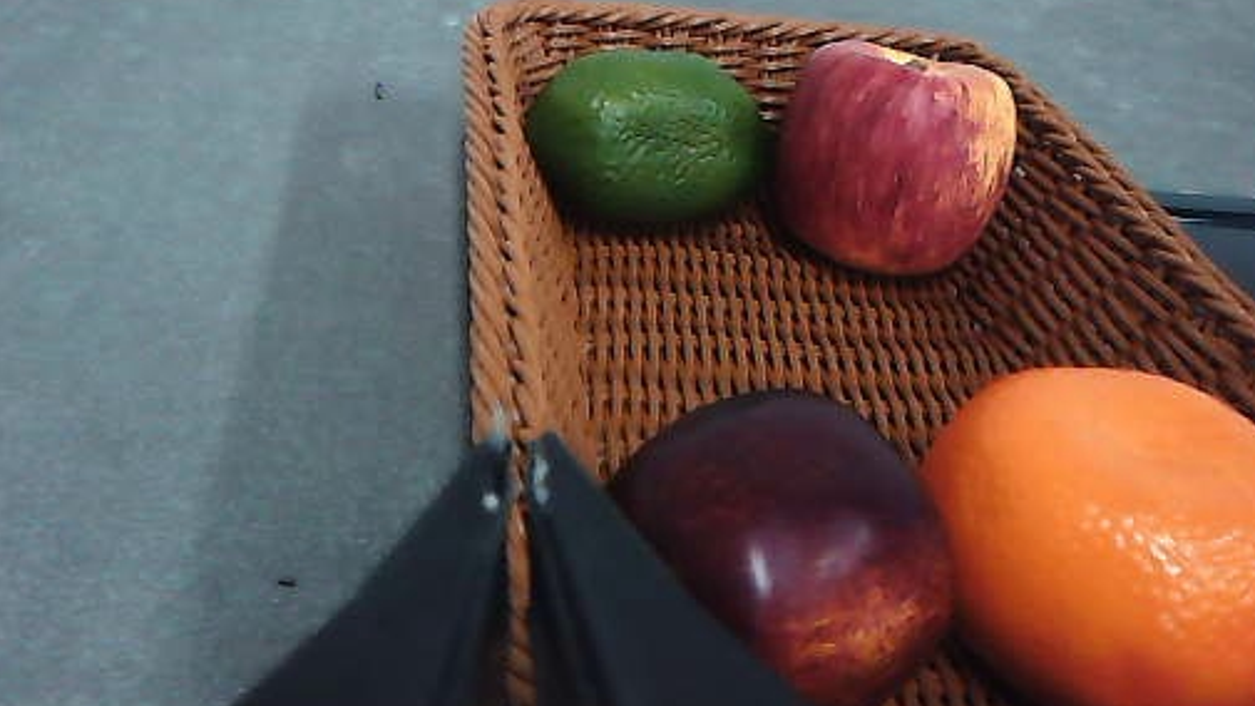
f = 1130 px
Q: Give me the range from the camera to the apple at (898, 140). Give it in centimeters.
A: Roughly 33.4 centimeters from the viewpoint.
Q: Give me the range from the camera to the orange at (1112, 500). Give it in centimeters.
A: Roughly 21.3 centimeters from the viewpoint.
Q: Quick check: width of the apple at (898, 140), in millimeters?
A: 68 millimeters, roughly.
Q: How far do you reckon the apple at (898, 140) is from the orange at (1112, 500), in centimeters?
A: Just about 14.2 centimeters.
